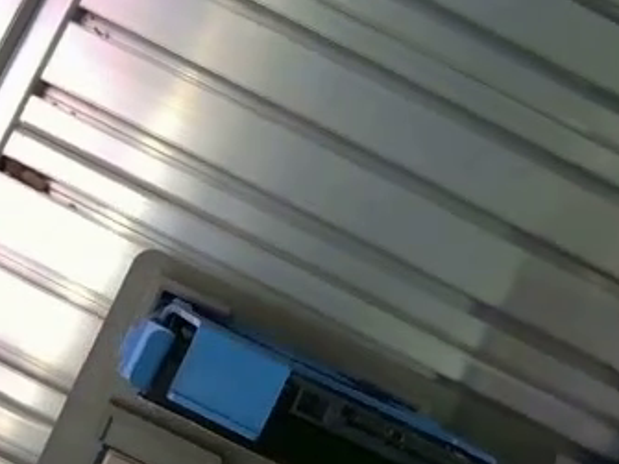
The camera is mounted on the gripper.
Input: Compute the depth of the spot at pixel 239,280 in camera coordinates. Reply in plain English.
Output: The distance from the camera to the spot at pixel 239,280 is 34.7 cm.
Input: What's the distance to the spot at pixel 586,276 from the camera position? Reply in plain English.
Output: The estimated depth of the spot at pixel 586,276 from the camera is 37.5 cm.
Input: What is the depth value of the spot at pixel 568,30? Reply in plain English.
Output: From where the picture was taken, the spot at pixel 568,30 is about 38.1 cm away.
